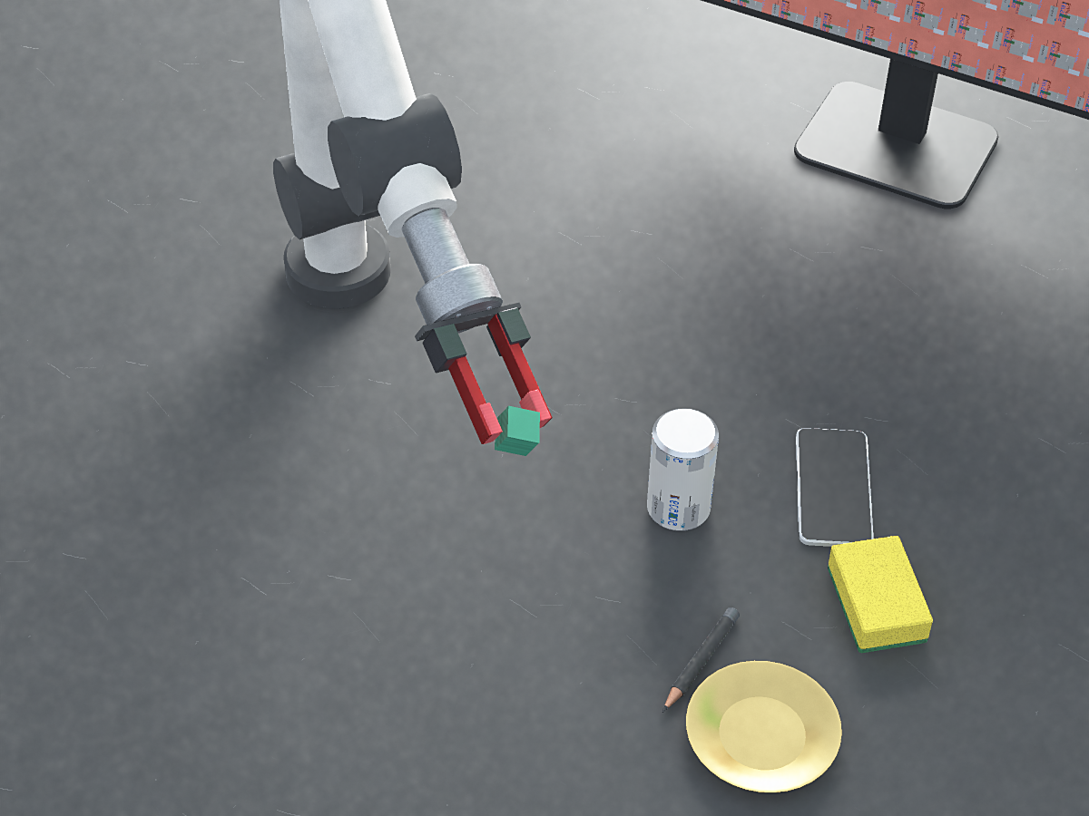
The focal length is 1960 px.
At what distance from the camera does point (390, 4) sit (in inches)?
102.96

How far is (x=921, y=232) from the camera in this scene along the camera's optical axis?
232.3 cm

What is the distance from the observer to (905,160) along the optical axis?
7.857 ft

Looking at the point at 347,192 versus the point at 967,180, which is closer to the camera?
the point at 347,192

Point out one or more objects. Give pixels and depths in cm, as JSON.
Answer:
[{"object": "can", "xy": [681, 469], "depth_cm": 193.9}, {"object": "phone", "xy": [833, 487], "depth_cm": 204.6}]

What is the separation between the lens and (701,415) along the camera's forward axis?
1959 millimetres

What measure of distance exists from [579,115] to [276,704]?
0.931 m

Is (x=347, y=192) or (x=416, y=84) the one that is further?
(x=416, y=84)

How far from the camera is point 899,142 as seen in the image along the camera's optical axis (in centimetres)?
241.8

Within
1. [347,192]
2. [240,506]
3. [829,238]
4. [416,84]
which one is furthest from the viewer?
[416,84]

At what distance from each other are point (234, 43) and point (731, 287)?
767 millimetres

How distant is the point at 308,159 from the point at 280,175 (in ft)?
0.205

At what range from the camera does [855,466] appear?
2066mm

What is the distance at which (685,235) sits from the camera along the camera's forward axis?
231.6cm

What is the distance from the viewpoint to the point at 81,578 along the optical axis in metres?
1.968

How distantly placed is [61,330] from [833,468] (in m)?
0.871

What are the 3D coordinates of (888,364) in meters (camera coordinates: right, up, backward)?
(0.382, 0.048, -2.177)

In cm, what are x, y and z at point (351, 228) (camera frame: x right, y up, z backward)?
(-21.4, 20.0, -217.8)
